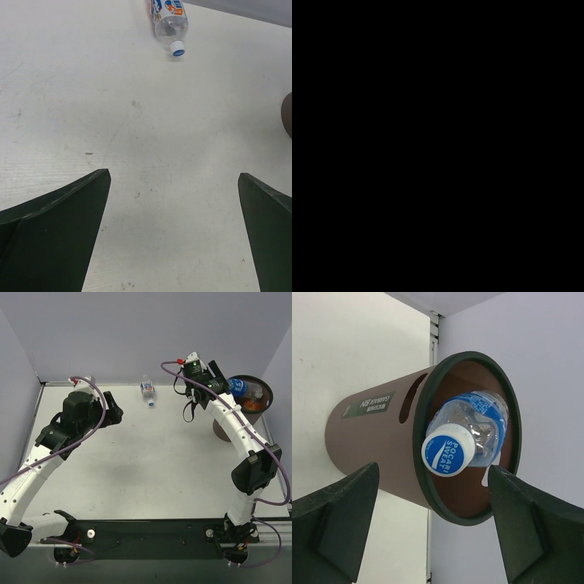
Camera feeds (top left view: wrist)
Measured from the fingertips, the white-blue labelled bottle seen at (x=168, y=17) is 41.1 centimeters away.
